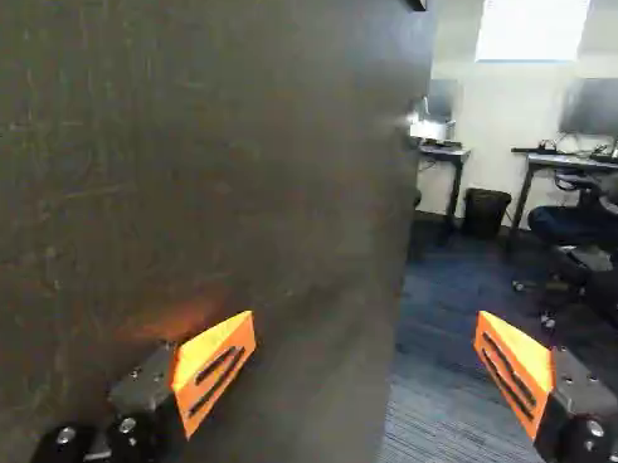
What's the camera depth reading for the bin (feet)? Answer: 8.1
